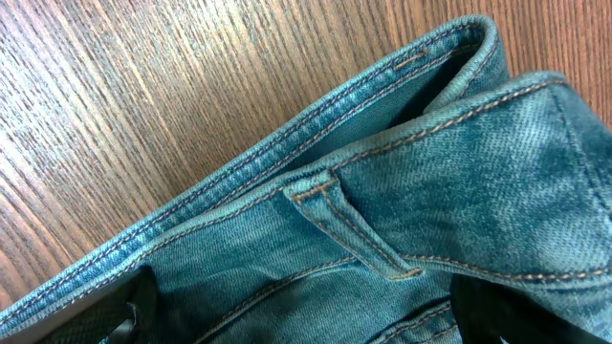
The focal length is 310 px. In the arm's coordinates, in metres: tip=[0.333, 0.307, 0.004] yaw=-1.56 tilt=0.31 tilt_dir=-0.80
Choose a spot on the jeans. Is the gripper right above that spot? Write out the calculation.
Jeans: at (332, 251)
Spot straight below the gripper: (298, 267)
Error right in the image ≈ 0.011 m
Error up in the image ≈ 0.006 m
Image right, in the arm's axes = (cos(yaw), sin(yaw)) = (cos(-1.56), sin(-1.56)) = (0.011, -1.000)
Image up, in the arm's axes = (-sin(yaw), cos(yaw)) = (1.000, 0.011)
Move = error right × image right + error up × image up = 0.011 × (0.011, -1.000) + 0.006 × (1.000, 0.011) = (0.006, -0.011) m
Target = tip + move = (0.333, 0.307) + (0.006, -0.011) = (0.339, 0.296) m
Length of the move = √(0.006² + (-0.011)²) = 0.013 m
Lined up (within 0.02 m)? 0.013 < 0.02, so yes
